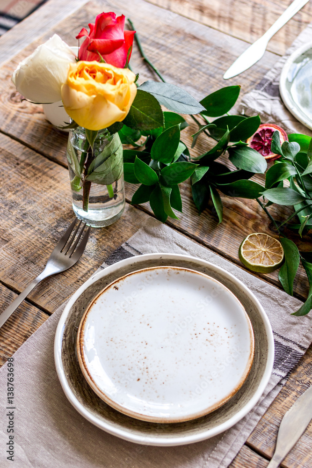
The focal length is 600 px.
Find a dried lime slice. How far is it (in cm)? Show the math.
Location: (261, 252)
Edges: (239, 246), (283, 259)
Span in the image = sqrt((283 - 239)^2 + (259 - 246)^2) = 46 px
True span: about 5.1 cm
Depth = focal length * true span / span in the image = 600 * 5.1 / 46 = 66.5 cm
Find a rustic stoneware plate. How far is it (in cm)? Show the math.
Location: (159, 429)
Edges: (54, 354), (271, 367)
Span in the image = sqrt((271 - 54)^2 + (367 - 354)^2) = 217 px
True span: about 20.5 cm
Depth = focal length * true span / span in the image = 600 * 20.5 / 217 = 56.7 cm
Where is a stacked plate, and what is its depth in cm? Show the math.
Location: (163, 349)
Edges: (54, 349), (272, 351)
Span in the image = sqrt((272 - 54)^2 + (351 - 349)^2) = 218 px
True span: about 20.8 cm
Depth = focal length * true span / span in the image = 600 * 20.8 / 218 = 57.2 cm
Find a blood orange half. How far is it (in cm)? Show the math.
Location: (266, 140)
Edges: (258, 152), (276, 125)
Span in the image = sqrt((276 - 258)^2 + (152 - 125)^2) = 32 px
True span: about 4.2 cm
Depth = focal length * true span / span in the image = 600 * 4.2 / 32 = 78.8 cm
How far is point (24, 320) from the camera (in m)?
0.62
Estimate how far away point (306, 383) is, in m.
0.59
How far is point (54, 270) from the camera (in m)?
0.65
